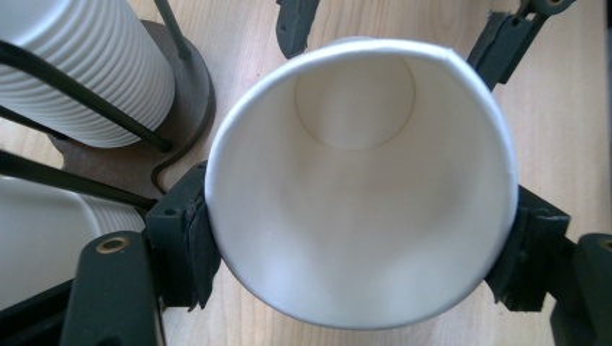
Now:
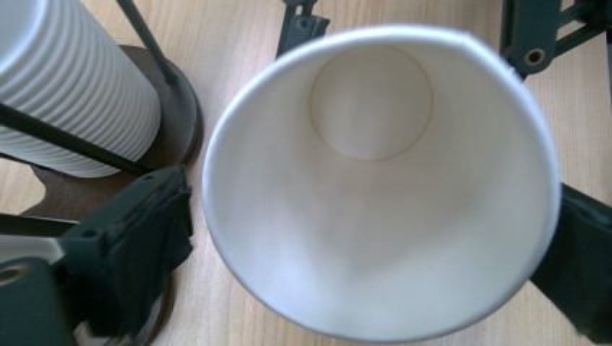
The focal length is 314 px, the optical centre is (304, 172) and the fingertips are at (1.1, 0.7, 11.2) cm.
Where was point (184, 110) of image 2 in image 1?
[196, 84]
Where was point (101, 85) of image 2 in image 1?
[123, 57]
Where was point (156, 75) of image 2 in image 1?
[171, 49]
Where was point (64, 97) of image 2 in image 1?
[92, 64]
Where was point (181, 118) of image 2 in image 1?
[194, 92]
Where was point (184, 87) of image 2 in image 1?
[196, 62]
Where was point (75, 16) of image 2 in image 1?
out of view
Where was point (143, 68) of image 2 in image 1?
[159, 42]
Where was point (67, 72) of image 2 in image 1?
[94, 42]
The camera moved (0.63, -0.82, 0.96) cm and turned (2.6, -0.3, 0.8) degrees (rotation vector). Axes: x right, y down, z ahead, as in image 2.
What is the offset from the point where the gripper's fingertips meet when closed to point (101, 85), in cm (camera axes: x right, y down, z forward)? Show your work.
Match in image 1: (123, 57)
Lens distortion: small
Corrected for the turn = (123, 57) rotated by (-2.6, 0.3, -0.8) degrees = (126, 76)
Shift in x = 126 − 101 = 25 px
Pixels from centre = 126 − 304 = -178 px
Depth = (focal length × move right − pixels from centre × move ahead) ÷ shift = (314 × 0.63 − (-178) × 0.96) ÷ 25 = (197.82 − (-170.88)) ÷ 25 = 368.7 ÷ 25 = 14.7 cm
Right of the camera = (x − centre x) × depth ÷ focal length = (101 − 304) × 14.7 ÷ 314 = -9.5 cm
Down from the camera = (y − centre y) × depth ÷ focal length = (85 − 172) × 14.7 ÷ 314 = -4.1 cm
From the fingertips = (right, down, depth) − fingertips = (-9.5, -4.1, 14.7) − (1.1, 0.7, 11.2) = (-10.6, -4.8, 3.5) cm
Would the fingertips close on that exact spot? no
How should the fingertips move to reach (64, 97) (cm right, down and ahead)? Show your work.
Match in image 1: (92, 64)
Lens distortion: small
Corrected for the turn = (92, 64) rotated by (-2.6, 0.3, -0.8) degrees = (96, 83)
Shift in x = 96 − 64 = 32 px
Pixels from centre = 96 − 304 = -208 px
Depth = (focal length × move right − pixels from centre × move ahead) ÷ shift = (314 × 0.63 − (-208) × 0.96) ÷ 32 = (197.82 − (-199.68)) ÷ 32 = 397.5 ÷ 32 = 12.4 cm
Right of the camera = (x − centre x) × depth ÷ focal length = (64 − 304) × 12.4 ÷ 314 = -9.5 cm
Down from the camera = (y − centre y) × depth ÷ focal length = (97 − 172) × 12.4 ÷ 314 = -3.0 cm
From the fingertips = (right, down, depth) − fingertips = (-9.5, -3.0, 12.4) − (1.1, 0.7, 11.2) = (-10.6, -3.7, 1.2) cm
Would the fingertips close on that exact spot? no
